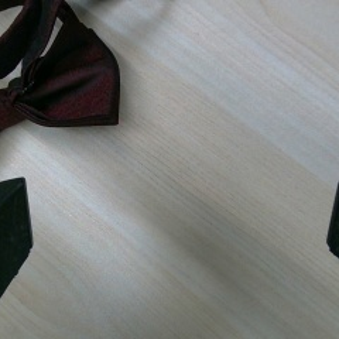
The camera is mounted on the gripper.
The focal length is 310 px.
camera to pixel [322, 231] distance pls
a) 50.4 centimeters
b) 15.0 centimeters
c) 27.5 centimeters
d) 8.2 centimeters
b) 15.0 centimeters
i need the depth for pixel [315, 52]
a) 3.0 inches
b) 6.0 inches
b) 6.0 inches
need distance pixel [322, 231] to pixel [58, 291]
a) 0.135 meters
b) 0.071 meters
a) 0.135 meters
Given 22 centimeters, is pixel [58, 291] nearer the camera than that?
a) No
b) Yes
b) Yes
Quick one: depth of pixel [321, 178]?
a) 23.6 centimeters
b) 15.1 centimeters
b) 15.1 centimeters
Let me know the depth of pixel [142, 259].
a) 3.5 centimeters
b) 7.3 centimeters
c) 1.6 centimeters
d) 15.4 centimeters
d) 15.4 centimeters
